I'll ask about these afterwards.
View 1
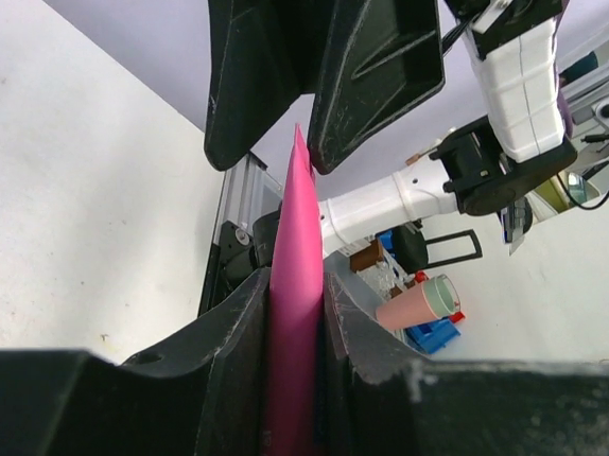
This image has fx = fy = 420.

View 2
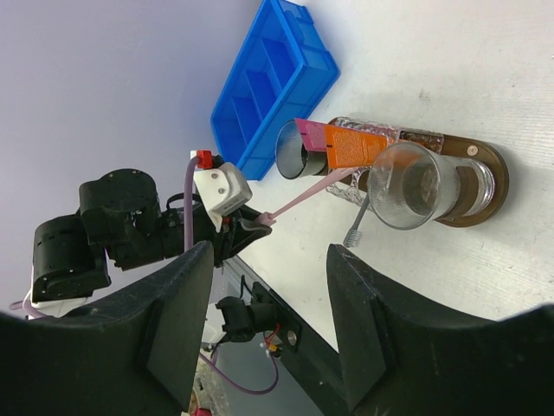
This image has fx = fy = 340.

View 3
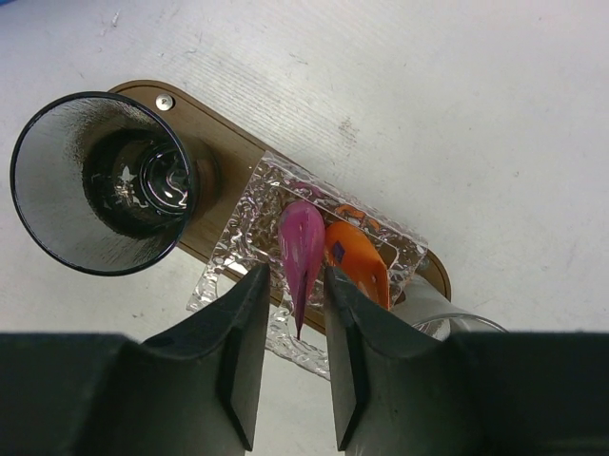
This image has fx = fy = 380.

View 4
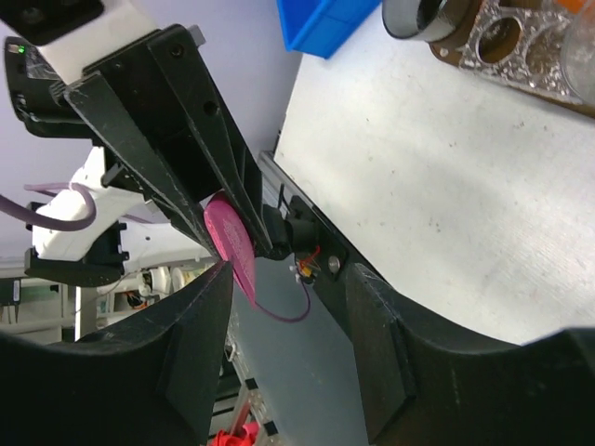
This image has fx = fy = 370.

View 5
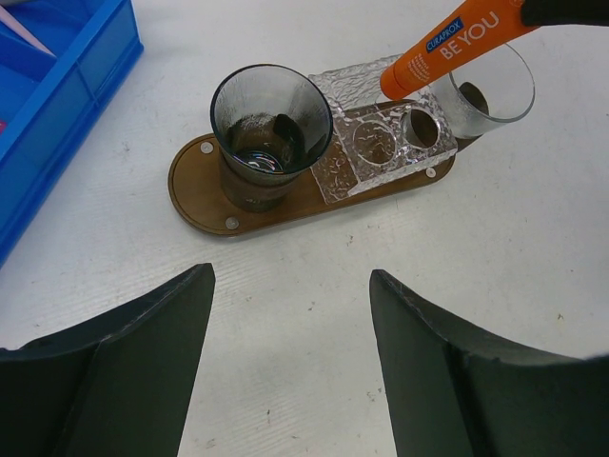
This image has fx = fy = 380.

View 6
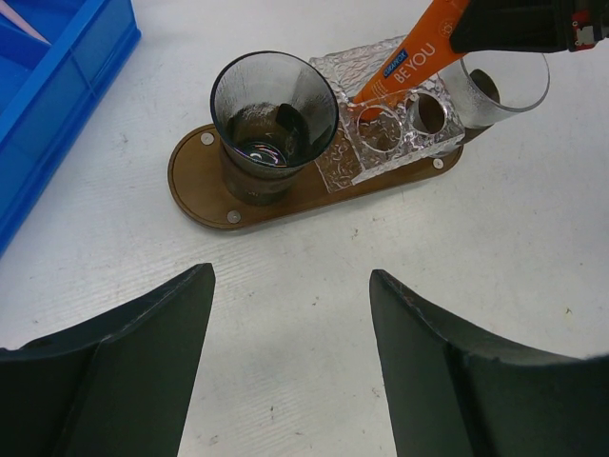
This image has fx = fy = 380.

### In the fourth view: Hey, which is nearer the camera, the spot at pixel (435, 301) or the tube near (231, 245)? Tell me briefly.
Should be the tube near (231, 245).

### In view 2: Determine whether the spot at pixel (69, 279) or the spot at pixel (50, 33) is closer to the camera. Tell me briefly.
The closer one is the spot at pixel (69, 279).

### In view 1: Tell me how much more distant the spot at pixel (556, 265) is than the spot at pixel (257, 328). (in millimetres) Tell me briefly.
It's 2181 mm deeper.

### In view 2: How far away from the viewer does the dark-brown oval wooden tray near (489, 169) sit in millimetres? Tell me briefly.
Estimated at 354 mm.

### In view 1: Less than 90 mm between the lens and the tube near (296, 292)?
no

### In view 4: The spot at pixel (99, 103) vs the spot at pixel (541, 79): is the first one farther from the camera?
no

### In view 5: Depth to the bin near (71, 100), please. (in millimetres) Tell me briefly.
Around 308 mm.

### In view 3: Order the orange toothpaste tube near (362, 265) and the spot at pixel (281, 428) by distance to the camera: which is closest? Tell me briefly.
Should be the orange toothpaste tube near (362, 265).

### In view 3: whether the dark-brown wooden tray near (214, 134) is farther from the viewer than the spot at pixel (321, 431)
no

